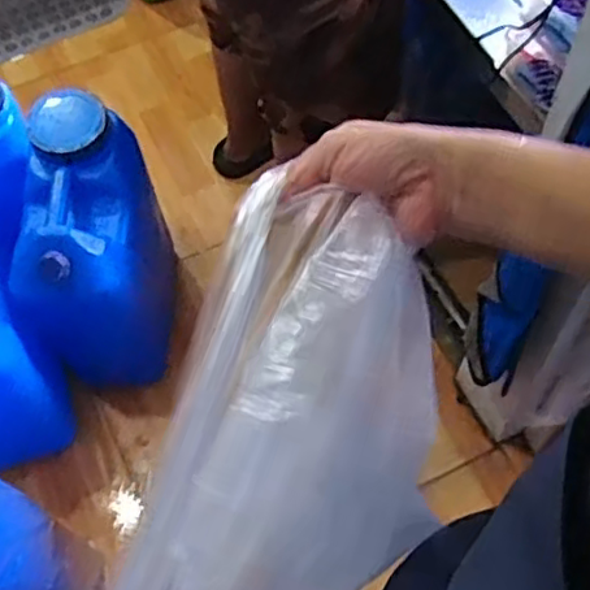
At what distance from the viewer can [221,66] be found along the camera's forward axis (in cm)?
140.8

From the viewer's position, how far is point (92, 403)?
4.446 ft

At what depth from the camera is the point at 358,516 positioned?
414mm

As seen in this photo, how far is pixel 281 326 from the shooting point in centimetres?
37.1

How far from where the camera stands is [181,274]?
4.861 feet

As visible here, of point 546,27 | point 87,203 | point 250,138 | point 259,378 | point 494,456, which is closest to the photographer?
point 259,378

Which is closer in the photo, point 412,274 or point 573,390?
point 412,274

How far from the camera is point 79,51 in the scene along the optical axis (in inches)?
70.60

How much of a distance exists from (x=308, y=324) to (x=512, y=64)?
2.097 ft

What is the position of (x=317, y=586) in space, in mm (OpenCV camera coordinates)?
(12, 154, 405)

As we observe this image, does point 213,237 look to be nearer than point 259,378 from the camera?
No

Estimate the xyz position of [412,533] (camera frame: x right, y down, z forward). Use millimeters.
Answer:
(98, 199, 638)

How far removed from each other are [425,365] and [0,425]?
2.982 feet

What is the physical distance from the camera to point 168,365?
4.606 ft

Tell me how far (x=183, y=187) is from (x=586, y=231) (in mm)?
1329

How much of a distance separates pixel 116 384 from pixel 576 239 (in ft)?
3.54

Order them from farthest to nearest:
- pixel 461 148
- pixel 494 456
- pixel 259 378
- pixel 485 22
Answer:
1. pixel 494 456
2. pixel 485 22
3. pixel 461 148
4. pixel 259 378

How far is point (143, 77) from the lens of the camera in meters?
1.74

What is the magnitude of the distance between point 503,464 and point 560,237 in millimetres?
954

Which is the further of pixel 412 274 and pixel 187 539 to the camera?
pixel 412 274

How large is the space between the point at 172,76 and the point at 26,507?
40.01 inches

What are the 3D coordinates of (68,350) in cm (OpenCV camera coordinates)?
(-35.6, 8.7, 122.9)

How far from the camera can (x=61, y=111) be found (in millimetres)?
1173
